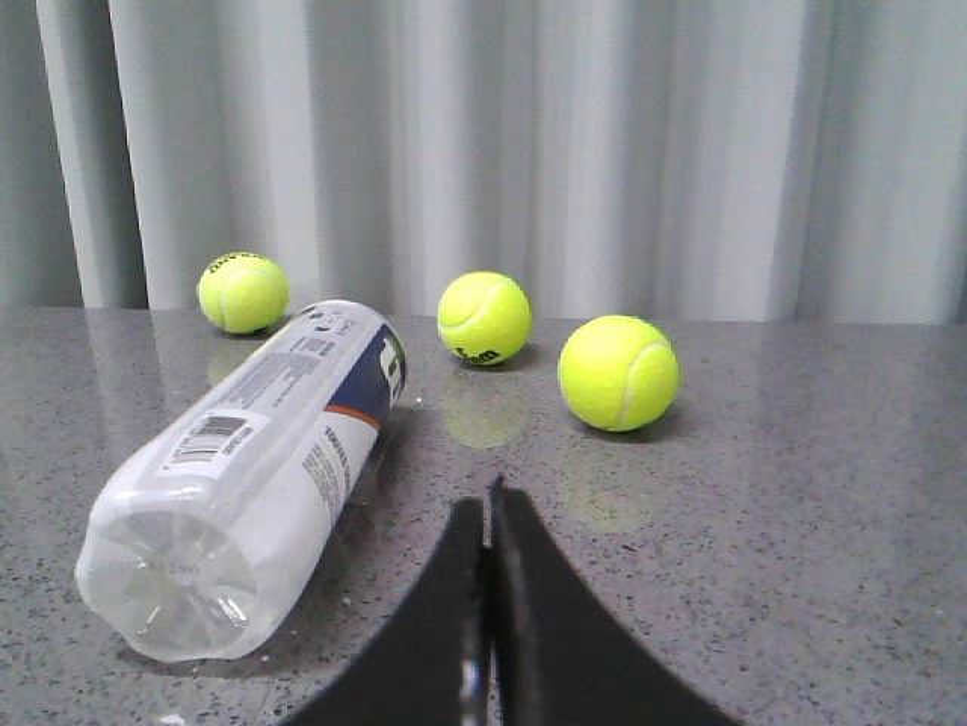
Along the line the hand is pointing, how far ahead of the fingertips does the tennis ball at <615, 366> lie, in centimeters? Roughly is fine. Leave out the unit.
27
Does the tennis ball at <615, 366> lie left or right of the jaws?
right
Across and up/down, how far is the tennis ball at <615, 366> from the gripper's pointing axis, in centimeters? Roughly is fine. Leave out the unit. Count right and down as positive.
(7, 8)
